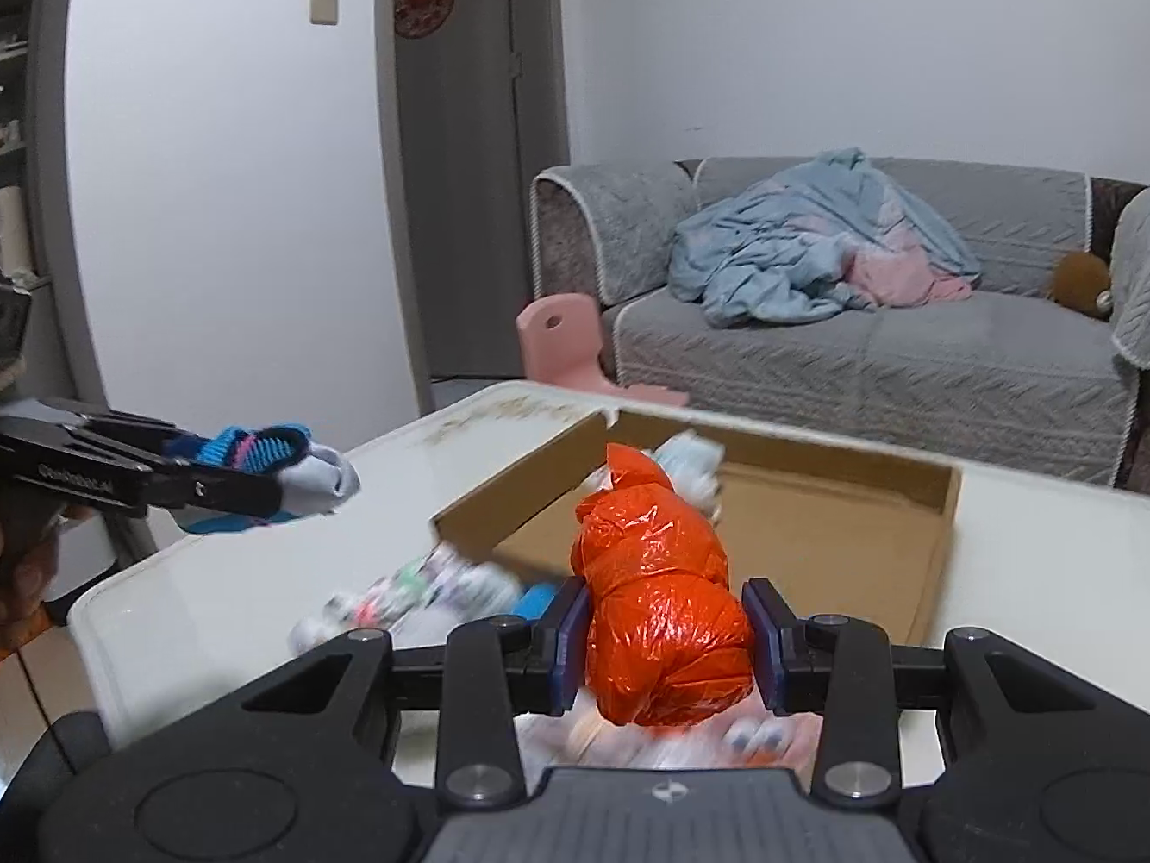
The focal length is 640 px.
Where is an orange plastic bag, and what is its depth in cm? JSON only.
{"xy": [669, 653], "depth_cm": 11.4}
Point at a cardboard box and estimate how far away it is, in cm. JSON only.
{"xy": [851, 533], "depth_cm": 46.3}
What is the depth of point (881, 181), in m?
1.547
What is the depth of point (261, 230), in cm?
118.7
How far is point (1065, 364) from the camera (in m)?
1.039
